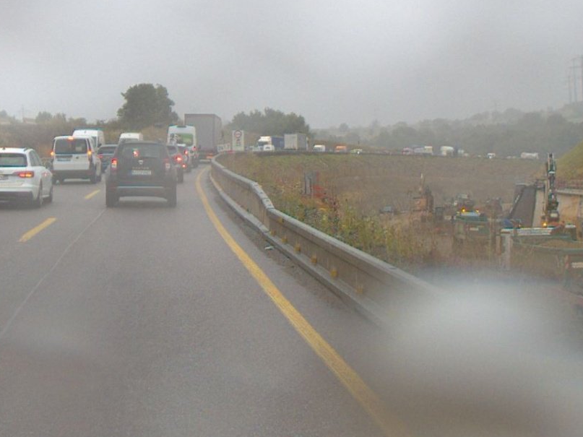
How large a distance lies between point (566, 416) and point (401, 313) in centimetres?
275

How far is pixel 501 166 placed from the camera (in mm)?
8197

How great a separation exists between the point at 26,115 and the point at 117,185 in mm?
3086

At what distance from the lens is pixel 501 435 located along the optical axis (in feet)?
21.6

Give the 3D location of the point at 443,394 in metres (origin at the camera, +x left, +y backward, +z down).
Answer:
(-1.00, -8.03, 1.11)

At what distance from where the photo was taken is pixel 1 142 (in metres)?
26.4

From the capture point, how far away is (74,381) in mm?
7741

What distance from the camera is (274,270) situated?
15550mm

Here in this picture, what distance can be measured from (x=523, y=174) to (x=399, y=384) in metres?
1.57

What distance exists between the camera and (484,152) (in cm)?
822

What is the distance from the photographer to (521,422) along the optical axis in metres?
6.56

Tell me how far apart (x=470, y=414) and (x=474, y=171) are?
1921mm

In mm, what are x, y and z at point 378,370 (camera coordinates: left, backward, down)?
(-590, -8252, 995)

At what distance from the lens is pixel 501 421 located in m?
6.69

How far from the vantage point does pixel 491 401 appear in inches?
263

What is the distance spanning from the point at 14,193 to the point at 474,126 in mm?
19629

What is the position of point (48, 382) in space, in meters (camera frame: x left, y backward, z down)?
(1.62, -7.70, 1.04)
